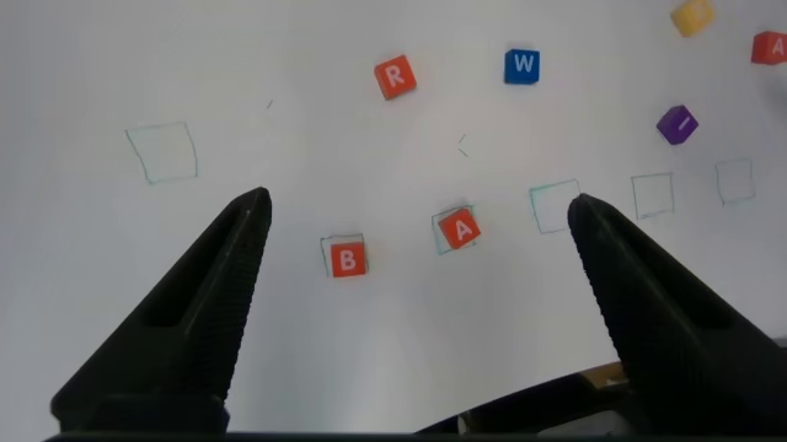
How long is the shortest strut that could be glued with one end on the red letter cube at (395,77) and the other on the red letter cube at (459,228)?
12.1 cm.

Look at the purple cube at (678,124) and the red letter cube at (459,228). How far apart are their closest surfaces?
23.7 cm.

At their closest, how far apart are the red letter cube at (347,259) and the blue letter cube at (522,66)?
21.3 cm.

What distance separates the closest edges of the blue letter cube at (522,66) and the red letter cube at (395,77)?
9.3 cm.

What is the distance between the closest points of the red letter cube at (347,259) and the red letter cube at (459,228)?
7.7 cm.

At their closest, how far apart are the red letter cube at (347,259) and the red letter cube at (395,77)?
13.4 cm.

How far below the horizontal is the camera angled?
78°.

